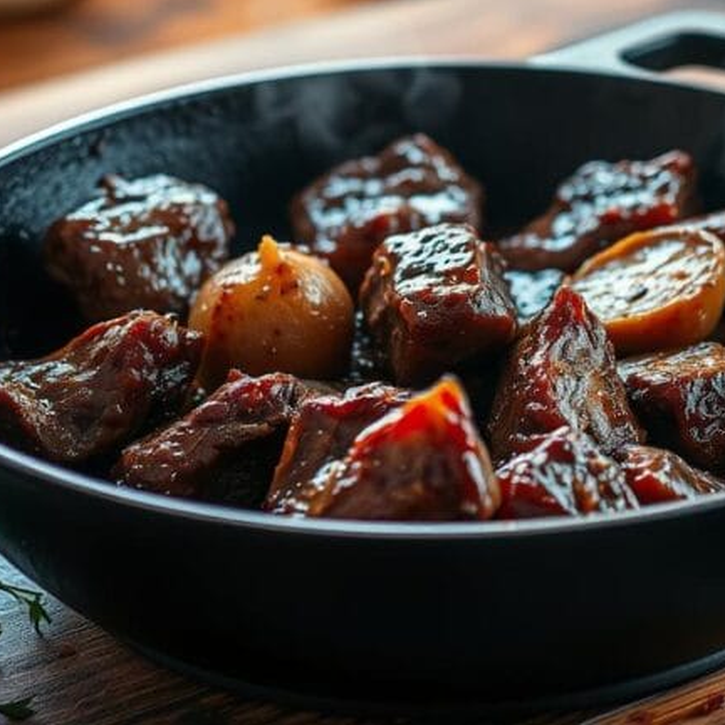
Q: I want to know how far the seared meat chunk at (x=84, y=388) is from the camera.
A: Looks like 71.4 centimetres.
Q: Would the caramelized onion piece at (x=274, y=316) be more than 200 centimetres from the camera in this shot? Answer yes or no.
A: No
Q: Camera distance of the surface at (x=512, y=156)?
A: Looks like 84.3 centimetres.
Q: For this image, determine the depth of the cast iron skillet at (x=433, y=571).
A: Roughly 62.3 centimetres from the viewpoint.
